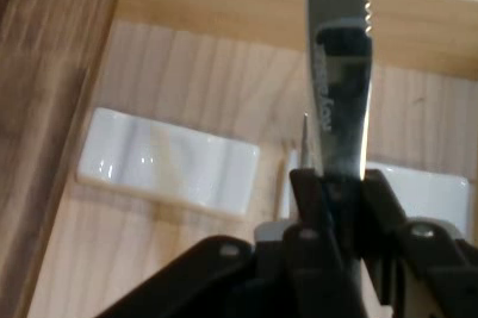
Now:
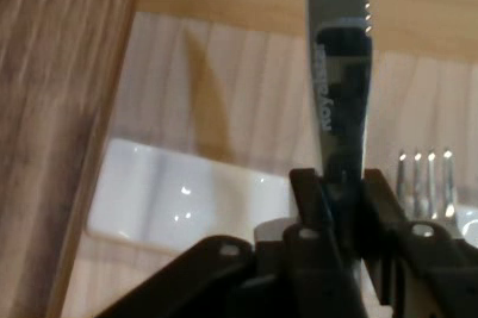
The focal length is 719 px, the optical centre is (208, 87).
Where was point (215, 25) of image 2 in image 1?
[177, 30]
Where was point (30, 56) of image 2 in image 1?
[44, 31]
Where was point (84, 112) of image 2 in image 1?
[79, 68]
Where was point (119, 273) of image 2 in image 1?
[100, 210]
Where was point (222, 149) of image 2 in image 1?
[180, 119]
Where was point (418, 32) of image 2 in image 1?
hidden
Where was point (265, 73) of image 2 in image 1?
[214, 65]
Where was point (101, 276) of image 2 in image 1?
[87, 212]
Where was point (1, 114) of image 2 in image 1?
[23, 68]
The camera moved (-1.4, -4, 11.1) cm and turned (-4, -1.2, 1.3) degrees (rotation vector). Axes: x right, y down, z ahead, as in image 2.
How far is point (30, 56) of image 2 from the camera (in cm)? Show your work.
In image 1: (44, 31)
Lens distortion: small
Without the rotation = (44, 31) rotated by (4, 1.2, -1.3) degrees = (57, -16)
Parallax in y = -16 - 56 = -72 px
Pixels from centre = -16 - 87 = -103 px
Depth = (focal length * move down - pixels from centre * move ahead) / parallax = (719 * (-4) - (-103) * 11.1) / (-72) = (-2876 - (-1143.3)) / (-72) = -1732.7 / (-72) = 24.1 cm
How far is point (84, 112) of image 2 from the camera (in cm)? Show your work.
In image 1: (79, 68)
Lens distortion: small
Without the rotation = (79, 68) rotated by (4, 1.2, -1.3) degrees = (93, 21)
Parallax in y = 21 - 112 = -91 px
Pixels from centre = 21 - 87 = -66 px
Depth = (focal length * move down - pixels from centre * move ahead) / parallax = (719 * (-4) - (-66) * 11.1) / (-91) = (-2876 - (-732.6)) / (-91) = -2143.4 / (-91) = 23.6 cm
